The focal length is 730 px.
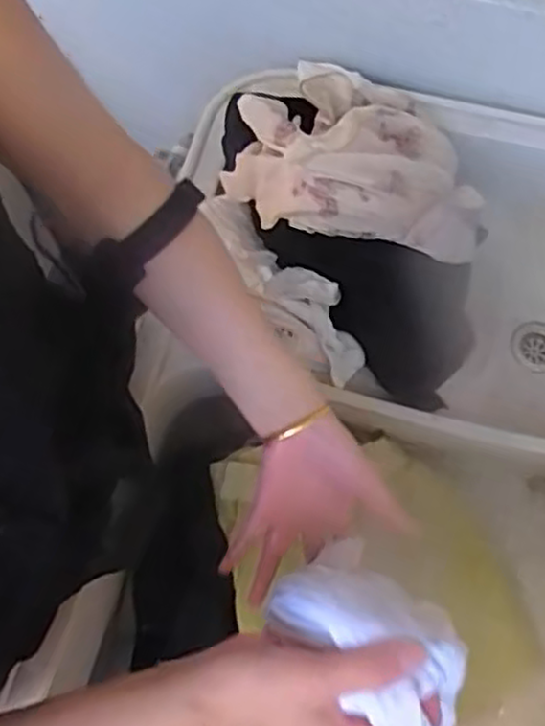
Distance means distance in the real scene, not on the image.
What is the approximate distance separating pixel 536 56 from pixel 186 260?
1.551 ft

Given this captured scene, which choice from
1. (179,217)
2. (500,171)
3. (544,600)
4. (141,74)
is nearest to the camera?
(179,217)

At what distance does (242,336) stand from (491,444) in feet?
1.127

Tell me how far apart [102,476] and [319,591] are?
0.147 meters

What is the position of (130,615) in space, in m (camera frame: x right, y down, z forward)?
(-0.134, 0.240, 0.730)

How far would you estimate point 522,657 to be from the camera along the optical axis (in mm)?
733

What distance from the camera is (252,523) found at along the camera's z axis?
55.5cm

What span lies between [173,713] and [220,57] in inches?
29.79

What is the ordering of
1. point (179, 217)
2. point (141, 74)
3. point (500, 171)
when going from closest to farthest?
point (179, 217) → point (500, 171) → point (141, 74)

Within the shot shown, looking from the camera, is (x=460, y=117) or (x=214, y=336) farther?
(x=460, y=117)

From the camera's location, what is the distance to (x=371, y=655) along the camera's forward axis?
1.312 ft

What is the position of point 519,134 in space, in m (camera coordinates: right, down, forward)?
(0.278, -0.257, 0.783)

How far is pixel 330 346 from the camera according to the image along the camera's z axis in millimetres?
748

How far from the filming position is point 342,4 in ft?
2.445

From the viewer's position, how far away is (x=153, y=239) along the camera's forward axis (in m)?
0.486

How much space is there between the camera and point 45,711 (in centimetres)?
40.4

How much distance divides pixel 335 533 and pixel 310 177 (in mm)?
319

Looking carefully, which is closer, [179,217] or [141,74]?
[179,217]

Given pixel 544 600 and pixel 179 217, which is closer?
pixel 179 217

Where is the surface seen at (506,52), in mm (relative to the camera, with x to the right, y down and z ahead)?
(245, -327, 727)

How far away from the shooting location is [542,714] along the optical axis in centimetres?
73.3

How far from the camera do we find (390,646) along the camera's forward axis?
15.82 inches

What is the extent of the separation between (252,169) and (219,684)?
47.3 cm
